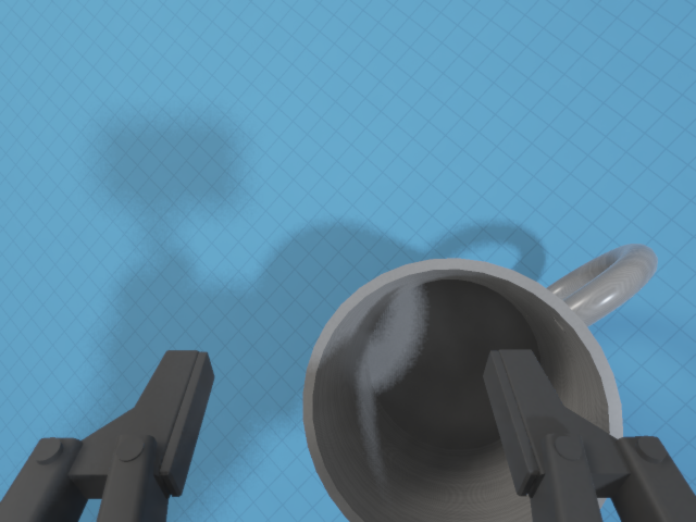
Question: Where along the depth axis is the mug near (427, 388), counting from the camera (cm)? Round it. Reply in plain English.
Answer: Measured from the camera, the mug near (427, 388) is 21 centimeters away.

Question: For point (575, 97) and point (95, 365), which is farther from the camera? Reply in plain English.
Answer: Comparing point (575, 97) with point (95, 365), the object at greater depth is point (95, 365).

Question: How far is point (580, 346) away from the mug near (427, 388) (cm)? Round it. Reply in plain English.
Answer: Point (580, 346) and the mug near (427, 388) sit about 10 centimeters from each other.

